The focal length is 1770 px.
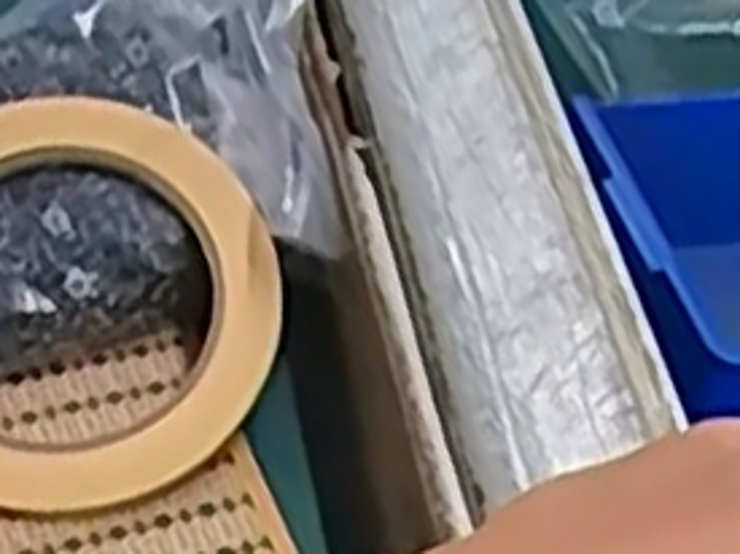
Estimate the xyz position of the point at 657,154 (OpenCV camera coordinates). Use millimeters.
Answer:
(93, -40, 582)

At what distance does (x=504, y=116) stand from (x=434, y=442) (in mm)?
102

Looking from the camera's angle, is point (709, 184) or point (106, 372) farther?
point (709, 184)

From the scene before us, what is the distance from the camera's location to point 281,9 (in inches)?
18.80

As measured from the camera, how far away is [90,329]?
0.45m

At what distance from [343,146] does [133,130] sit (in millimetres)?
58

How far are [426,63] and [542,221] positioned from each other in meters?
0.06

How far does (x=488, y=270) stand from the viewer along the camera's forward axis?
0.40 m

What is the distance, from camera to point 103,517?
415 millimetres

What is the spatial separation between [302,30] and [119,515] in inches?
5.62

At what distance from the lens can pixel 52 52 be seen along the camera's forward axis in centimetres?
48.2

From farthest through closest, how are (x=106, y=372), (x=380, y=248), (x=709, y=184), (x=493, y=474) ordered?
(x=709, y=184) > (x=106, y=372) > (x=380, y=248) > (x=493, y=474)

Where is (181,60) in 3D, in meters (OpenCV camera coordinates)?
(-0.050, -0.058, 0.472)

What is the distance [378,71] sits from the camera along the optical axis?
456 mm

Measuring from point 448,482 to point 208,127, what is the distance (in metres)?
0.15

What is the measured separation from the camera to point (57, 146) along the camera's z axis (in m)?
0.45

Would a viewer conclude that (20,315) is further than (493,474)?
Yes

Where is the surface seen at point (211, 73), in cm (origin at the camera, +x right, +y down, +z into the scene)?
(-4.3, -5.4, 47.3)

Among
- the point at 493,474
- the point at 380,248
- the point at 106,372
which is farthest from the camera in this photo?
the point at 106,372

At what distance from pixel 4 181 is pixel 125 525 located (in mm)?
96

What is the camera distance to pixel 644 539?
0.960ft

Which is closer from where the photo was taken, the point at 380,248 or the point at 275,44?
the point at 380,248

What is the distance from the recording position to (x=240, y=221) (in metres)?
0.45
